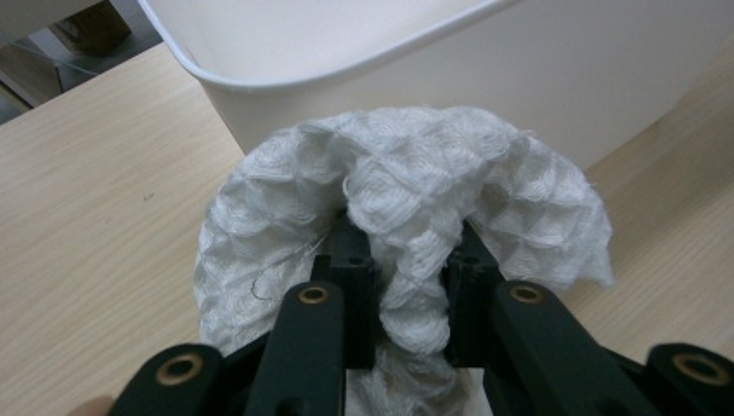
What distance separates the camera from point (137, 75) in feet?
1.227

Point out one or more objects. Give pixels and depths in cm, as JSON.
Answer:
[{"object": "white plastic bin", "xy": [561, 78], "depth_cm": 14.6}, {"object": "crumpled white waffle-weave cloth", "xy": [407, 174], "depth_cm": 8.2}]

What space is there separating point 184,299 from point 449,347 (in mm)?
199

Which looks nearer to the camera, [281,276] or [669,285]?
[281,276]

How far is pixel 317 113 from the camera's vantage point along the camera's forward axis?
0.097m

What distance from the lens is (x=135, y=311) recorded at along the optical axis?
231 millimetres

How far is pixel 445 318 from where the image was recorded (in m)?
0.082

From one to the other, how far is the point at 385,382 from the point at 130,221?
25.8 centimetres

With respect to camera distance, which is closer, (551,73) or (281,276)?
(281,276)

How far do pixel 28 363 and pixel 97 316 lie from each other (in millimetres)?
43

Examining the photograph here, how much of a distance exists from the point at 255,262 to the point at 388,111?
2.08 inches

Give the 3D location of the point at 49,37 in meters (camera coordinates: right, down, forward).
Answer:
(-1.384, -0.745, 1.626)

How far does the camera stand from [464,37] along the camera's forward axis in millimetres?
96

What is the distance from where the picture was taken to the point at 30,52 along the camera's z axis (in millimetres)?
1475

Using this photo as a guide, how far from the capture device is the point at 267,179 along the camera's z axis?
9.2cm

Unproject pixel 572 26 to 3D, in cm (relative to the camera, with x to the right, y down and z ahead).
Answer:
(6.4, -5.6, 11.6)

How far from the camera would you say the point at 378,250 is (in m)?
0.083

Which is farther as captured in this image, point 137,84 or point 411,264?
point 137,84
